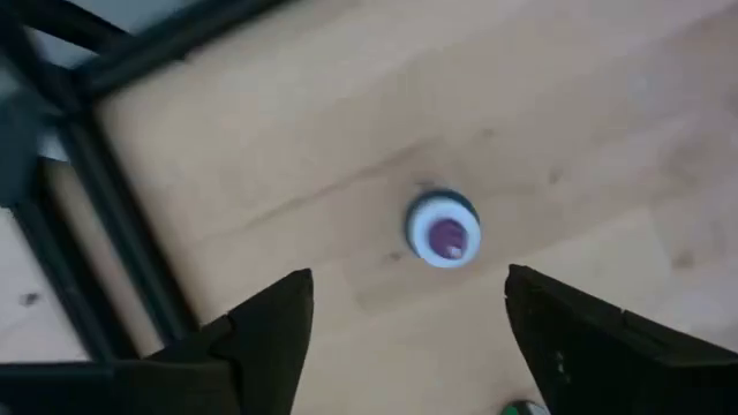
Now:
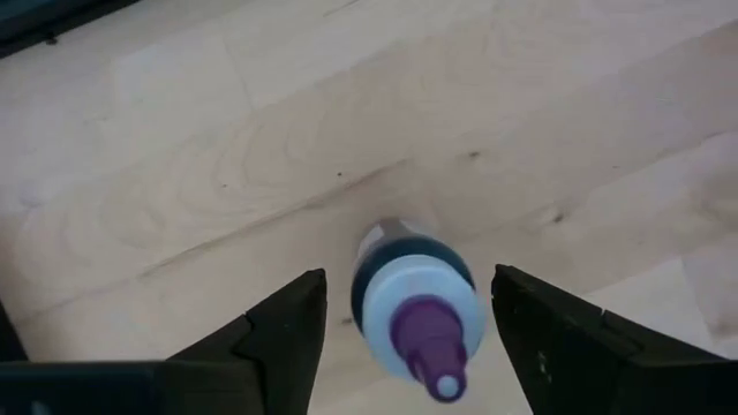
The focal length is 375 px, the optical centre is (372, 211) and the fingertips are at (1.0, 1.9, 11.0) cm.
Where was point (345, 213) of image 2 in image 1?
[390, 180]
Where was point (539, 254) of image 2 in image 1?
[536, 206]
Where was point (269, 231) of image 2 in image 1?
[334, 194]
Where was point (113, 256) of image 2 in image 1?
[227, 211]
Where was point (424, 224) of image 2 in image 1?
[450, 185]
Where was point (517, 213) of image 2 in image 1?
[520, 176]
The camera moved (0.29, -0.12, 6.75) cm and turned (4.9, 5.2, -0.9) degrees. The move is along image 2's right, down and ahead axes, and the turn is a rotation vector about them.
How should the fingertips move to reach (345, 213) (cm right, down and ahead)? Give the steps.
Match in image 1: (390, 180)
Lens distortion: small, but there's too little parallax to triangulate reliably
Depth by eye ≈ 17.9 cm
Right of the camera = (x - centre x) * depth / focal length = (345 - 372) * 17.9 / 375 = -1.3 cm
Down from the camera = (y - centre y) * depth / focal length = (213 - 211) * 17.9 / 375 = 0.1 cm
Offset = (right, down, depth) - fingertips = (-1.3, 0.1, 17.9) - (1.0, 1.9, 11.0) = (-2.3, -1.8, 6.9) cm
Between the fingers? no
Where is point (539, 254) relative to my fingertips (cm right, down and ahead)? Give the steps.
Match in image 1: (536, 206)
Lens distortion: small
Corrected for the turn = (536, 206) rotated by (-4.9, -5.2, 0.9) degrees = (497, 240)
Parallax in x = 497 - 539 = -42 px
Pixels from centre = 497 - 372 = 125 px
Depth = (focal length * move right - pixels from centre * move ahead) / parallax = (375 * 0.29 - 125 * 6.75) / (-42) = (108.75 - 843.75) / (-42) = -735 / (-42) = 17.5 cm
Right of the camera = (x - centre x) * depth / focal length = (539 - 372) * 17.5 / 375 = 7.8 cm
Down from the camera = (y - centre y) * depth / focal length = (254 - 211) * 17.5 / 375 = 2.0 cm
Offset = (right, down, depth) - fingertips = (7.8, 2.0, 17.5) - (1.0, 1.9, 11.0) = (6.8, 0.1, 6.5) cm
Between the fingers? no
